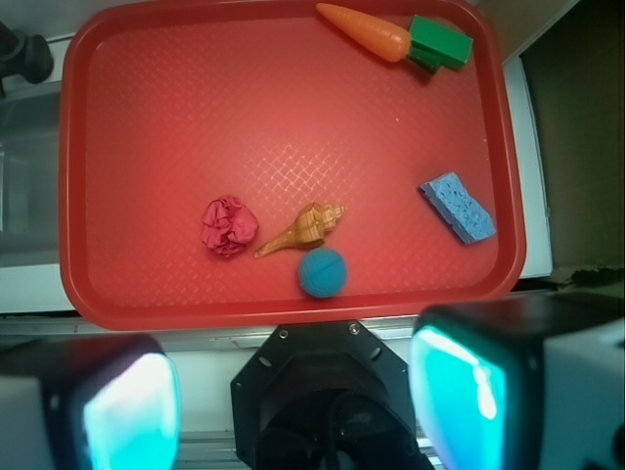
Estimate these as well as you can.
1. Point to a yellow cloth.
I can't tell, because I don't see any yellow cloth.
